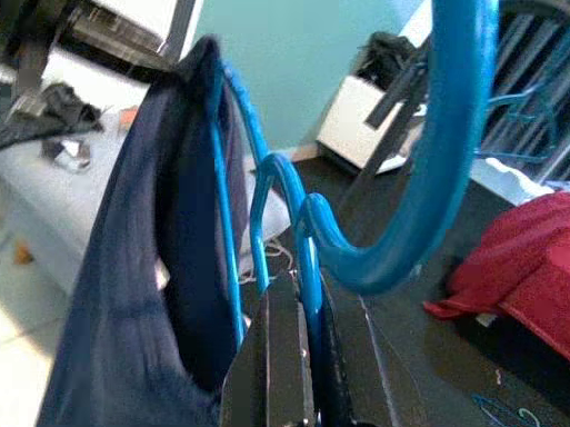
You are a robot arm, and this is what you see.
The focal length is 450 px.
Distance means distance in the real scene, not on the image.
Measured point to point, the point at (156, 75) and the point at (425, 77) are 0.335m apart.
Measured from the camera, the point at (403, 385) is 0.070m away.
Along the camera's viewing axis, the point at (156, 75) is 0.213m out.
From where the picture was taken, the point at (63, 187) is about 0.838m away.
Depth-wise, of the point at (347, 315) and the point at (491, 19), the nearer is the point at (491, 19).
The point at (359, 328) is at a depth of 0.078m.
The distance from the point at (491, 19) to the point at (359, 328) is 0.050m.
